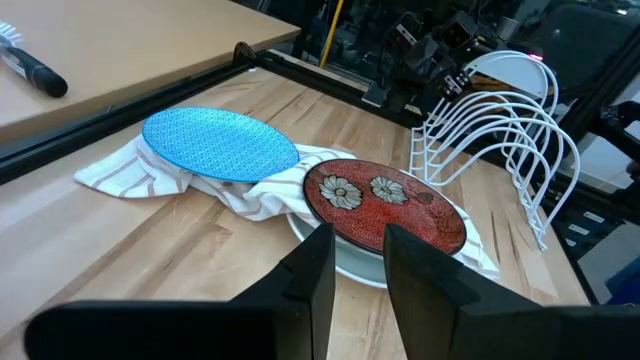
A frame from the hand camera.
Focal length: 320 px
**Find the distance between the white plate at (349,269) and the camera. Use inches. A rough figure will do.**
15

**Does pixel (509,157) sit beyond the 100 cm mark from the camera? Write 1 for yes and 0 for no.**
0

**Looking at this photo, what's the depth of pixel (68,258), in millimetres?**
297

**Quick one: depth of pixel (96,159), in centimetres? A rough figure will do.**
41

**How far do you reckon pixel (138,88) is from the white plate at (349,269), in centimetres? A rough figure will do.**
52

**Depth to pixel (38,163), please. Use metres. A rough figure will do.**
0.37

